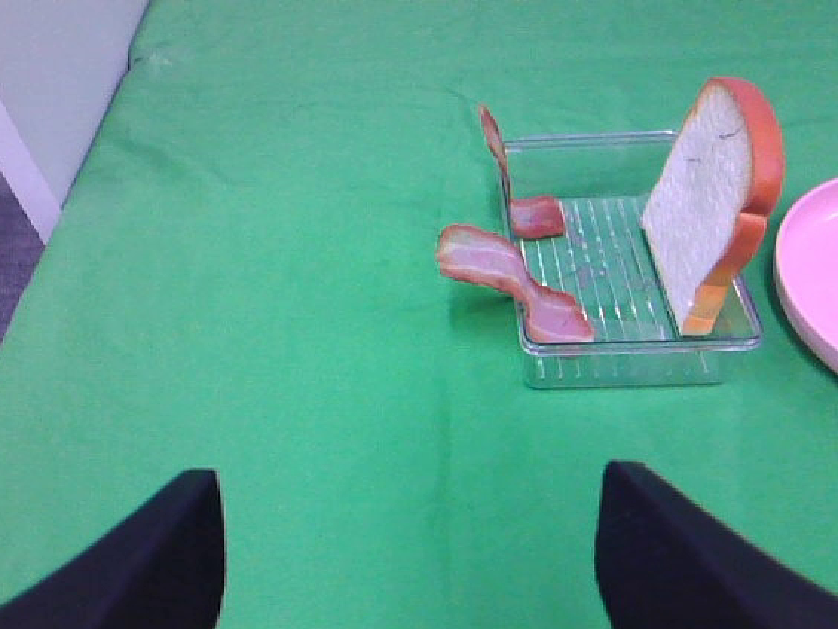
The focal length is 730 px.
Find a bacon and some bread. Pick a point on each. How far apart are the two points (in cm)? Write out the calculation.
Bacon: pixel (477, 256), depth ≈ 42.5 cm
Bread: pixel (715, 194), depth ≈ 41.9 cm
Difference in the image plane ≈ 13.9 cm
Depth difference = 42.5 - 41.9 = 0.6 cm
Total distance = sqrt(difference in the image plane^2 + depth difference^2) = sqrt(13.9^2 + 0.6^2) = 13.9 cm
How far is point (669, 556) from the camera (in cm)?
9.3
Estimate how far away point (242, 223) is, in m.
0.55
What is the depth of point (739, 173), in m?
0.39
